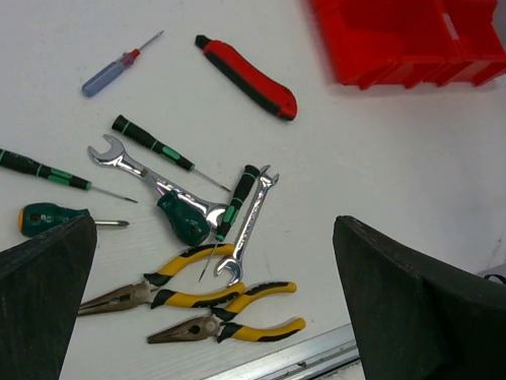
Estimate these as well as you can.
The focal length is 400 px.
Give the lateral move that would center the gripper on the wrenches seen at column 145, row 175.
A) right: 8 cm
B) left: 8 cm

B

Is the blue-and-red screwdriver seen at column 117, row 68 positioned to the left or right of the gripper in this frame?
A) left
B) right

A

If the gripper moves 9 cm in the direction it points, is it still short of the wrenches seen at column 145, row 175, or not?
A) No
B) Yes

B

